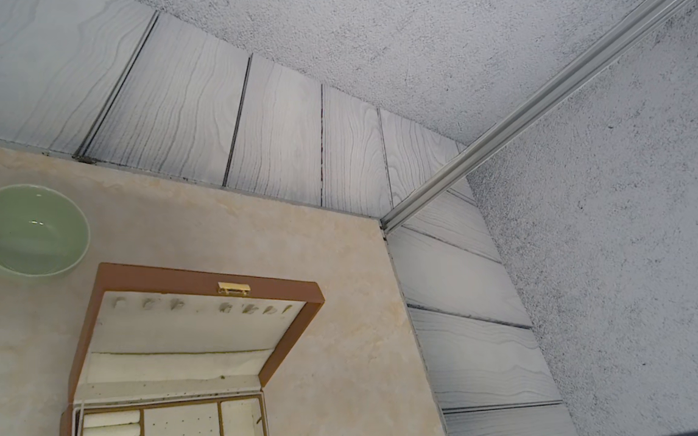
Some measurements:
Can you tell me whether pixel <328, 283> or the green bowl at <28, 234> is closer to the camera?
the green bowl at <28, 234>
